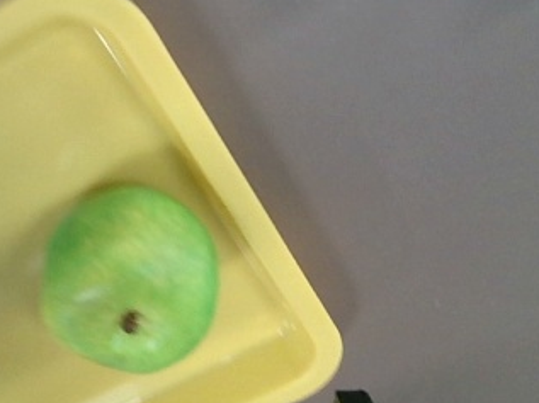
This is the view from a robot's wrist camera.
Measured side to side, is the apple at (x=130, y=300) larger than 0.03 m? yes
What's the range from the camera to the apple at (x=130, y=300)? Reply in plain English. The depth of the apple at (x=130, y=300) is 27 cm.
